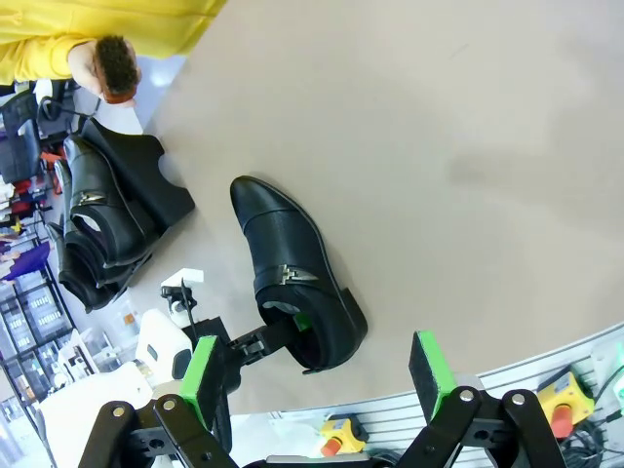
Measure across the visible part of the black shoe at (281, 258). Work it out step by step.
Physical span: about 27.0 cm
Opposite edges: (239, 178), (338, 364)
Apparent span = sqrt((338 - 239)^2 + (364 - 178)^2) = 211 px
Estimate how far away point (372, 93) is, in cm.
35.3
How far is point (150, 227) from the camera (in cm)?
51.9
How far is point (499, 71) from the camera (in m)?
0.274
